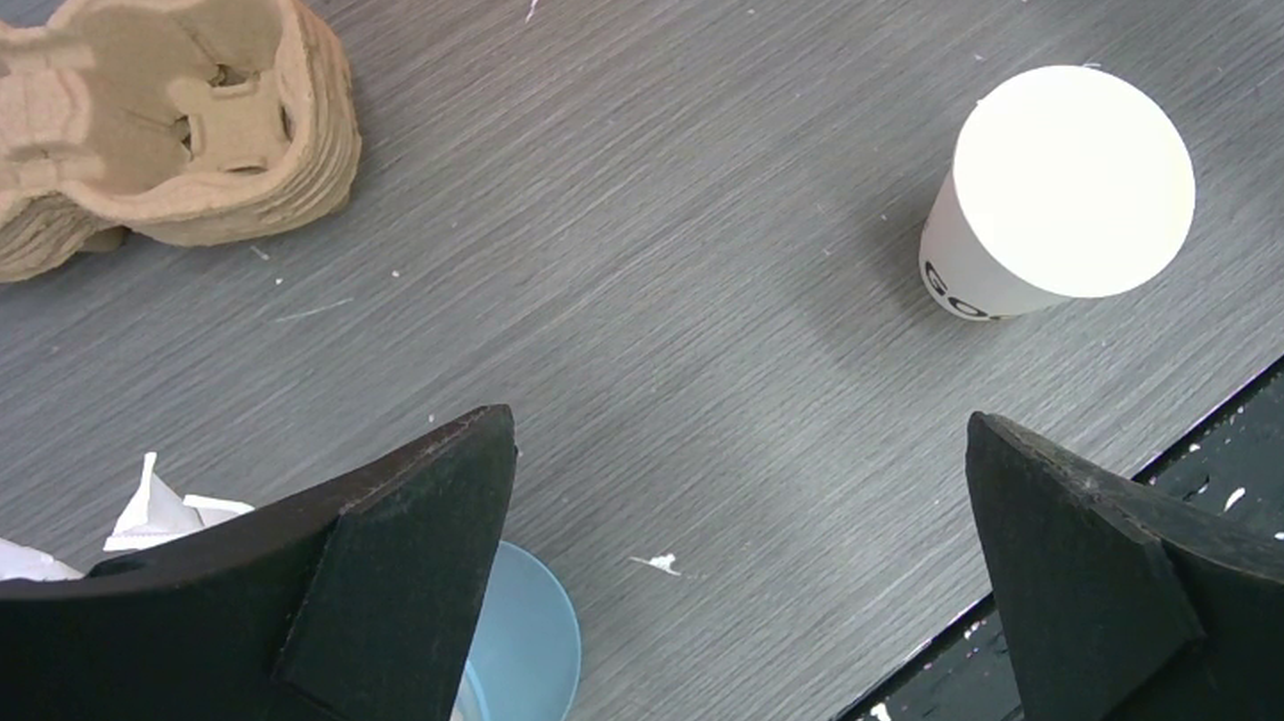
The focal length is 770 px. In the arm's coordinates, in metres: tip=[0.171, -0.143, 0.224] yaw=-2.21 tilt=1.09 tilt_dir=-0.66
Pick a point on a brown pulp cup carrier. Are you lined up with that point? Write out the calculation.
Brown pulp cup carrier: pixel (177, 130)
Going straight down, the gripper lands at: (727, 471)
Offset right in the image ≈ -0.247 m
Offset up in the image ≈ 0.146 m
Image right, in the arm's axes = (cos(yaw), sin(yaw)) = (cos(-2.21), sin(-2.21)) = (-0.597, -0.803)
Image up, in the arm's axes = (-sin(yaw), cos(yaw)) = (0.803, -0.597)
Move = offset right × image right + offset up × image up = -0.247 × (-0.597, -0.803) + 0.146 × (0.803, -0.597) = (0.265, 0.111) m
Goal = tip + move = (0.171, -0.143) + (0.265, 0.111) = (0.436, -0.032) m
Length of the move = √(0.265² + 0.111²) = 0.287 m
Lined up (within 0.02 m)? 0.287 ≥ 0.02, so no
